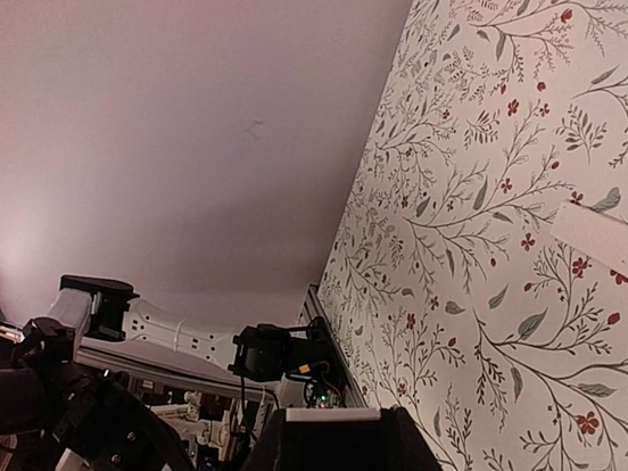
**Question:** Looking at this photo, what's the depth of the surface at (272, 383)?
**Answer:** about 87.2 cm

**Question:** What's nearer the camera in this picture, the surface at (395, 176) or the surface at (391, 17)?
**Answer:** the surface at (395, 176)

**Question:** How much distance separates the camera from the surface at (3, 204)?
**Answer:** about 65.5 cm

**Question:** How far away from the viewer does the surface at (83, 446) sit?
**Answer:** about 21.9 cm

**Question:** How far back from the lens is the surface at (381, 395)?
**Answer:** about 42.9 cm

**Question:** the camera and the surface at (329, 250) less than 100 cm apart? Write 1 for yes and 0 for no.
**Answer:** 1

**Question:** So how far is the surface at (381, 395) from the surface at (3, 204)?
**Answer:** about 82.3 cm

